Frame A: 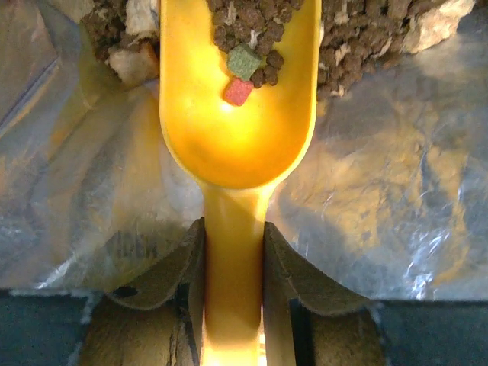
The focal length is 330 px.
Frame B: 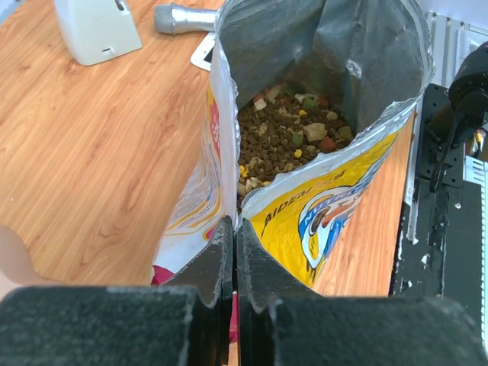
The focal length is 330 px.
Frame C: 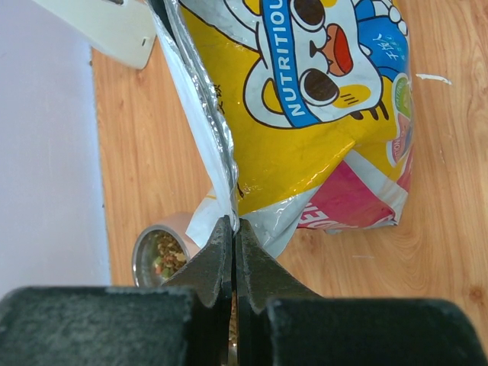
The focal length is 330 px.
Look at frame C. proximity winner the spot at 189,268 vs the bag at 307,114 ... the spot at 189,268
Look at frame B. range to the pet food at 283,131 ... 386 millimeters
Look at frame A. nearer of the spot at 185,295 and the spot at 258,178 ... the spot at 185,295
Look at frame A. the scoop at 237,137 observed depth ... 136 millimeters
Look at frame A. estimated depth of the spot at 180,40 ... 122 millimeters
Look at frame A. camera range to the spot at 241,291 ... 117 millimeters
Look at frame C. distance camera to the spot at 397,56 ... 221 millimeters
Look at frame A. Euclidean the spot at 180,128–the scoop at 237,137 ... 24 millimeters
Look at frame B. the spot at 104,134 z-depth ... 475 millimeters
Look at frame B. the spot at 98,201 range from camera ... 432 millimeters
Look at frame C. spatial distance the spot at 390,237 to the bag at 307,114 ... 221 millimeters
